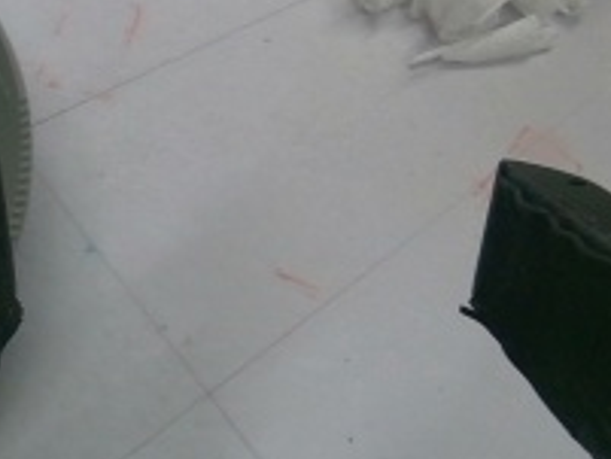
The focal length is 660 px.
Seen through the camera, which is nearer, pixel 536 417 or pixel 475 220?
pixel 536 417

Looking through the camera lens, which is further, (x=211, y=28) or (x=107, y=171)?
(x=211, y=28)

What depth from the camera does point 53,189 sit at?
17.0cm

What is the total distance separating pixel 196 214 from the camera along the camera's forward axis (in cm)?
17.9

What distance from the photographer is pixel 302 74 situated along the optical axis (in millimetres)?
219

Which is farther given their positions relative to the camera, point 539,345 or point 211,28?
point 211,28

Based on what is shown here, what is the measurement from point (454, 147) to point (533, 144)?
0.099 feet

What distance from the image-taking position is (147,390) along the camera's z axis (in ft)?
0.50

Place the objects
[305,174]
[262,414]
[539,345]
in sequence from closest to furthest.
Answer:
[539,345], [262,414], [305,174]

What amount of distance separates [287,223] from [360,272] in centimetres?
2.4

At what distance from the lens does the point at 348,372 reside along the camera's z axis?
0.17 meters

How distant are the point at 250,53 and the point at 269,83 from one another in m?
0.01

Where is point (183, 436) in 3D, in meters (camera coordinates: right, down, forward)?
(-0.028, 0.048, 0.149)

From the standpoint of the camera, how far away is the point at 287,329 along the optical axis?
0.17 metres

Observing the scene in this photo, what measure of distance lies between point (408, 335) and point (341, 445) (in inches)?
1.45

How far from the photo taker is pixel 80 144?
179 mm

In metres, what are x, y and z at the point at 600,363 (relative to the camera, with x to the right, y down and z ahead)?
(0.036, 0.017, 0.087)

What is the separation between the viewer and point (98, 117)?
185mm

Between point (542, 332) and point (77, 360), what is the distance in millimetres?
104

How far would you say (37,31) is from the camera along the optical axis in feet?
0.64

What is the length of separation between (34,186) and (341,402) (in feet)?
0.32

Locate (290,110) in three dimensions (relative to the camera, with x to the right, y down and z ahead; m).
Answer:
(-0.005, -0.037, 0.209)

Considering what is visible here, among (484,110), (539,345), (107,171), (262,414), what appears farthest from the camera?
(484,110)
